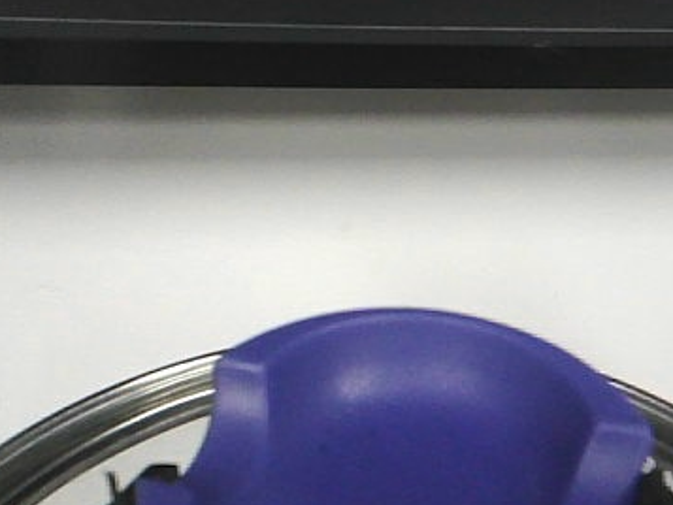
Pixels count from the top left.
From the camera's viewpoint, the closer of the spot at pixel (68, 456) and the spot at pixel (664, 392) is the spot at pixel (68, 456).
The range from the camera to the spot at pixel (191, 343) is 432 millimetres.
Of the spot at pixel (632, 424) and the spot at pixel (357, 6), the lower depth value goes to the spot at pixel (632, 424).
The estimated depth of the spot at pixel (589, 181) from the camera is 426 millimetres.
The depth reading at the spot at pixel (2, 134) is 391 millimetres.
